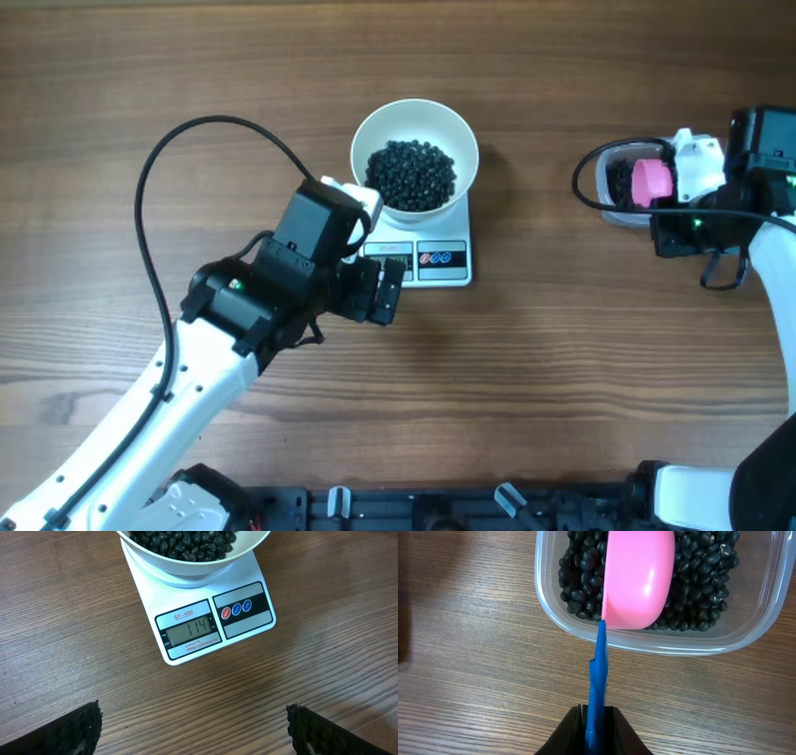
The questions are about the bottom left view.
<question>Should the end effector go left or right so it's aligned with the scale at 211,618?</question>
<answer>Right.</answer>
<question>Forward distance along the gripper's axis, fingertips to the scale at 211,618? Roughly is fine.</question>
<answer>About 0.16 metres.</answer>
